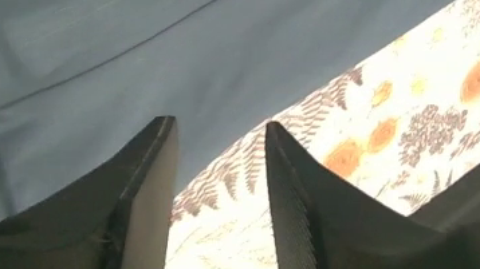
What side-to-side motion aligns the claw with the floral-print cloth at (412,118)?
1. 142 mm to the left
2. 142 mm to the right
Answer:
2. 142 mm to the right
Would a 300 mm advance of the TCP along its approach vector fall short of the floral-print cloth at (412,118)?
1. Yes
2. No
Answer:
2. No
